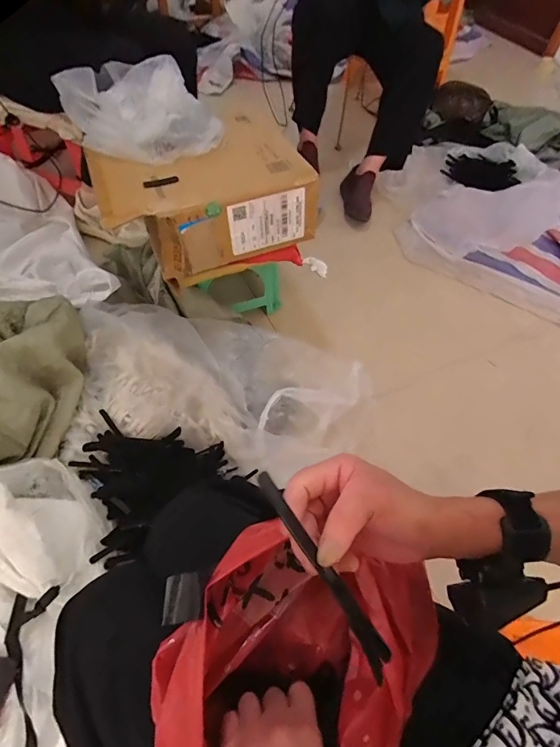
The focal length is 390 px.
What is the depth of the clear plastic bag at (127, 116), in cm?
76.8
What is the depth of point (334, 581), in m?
0.238
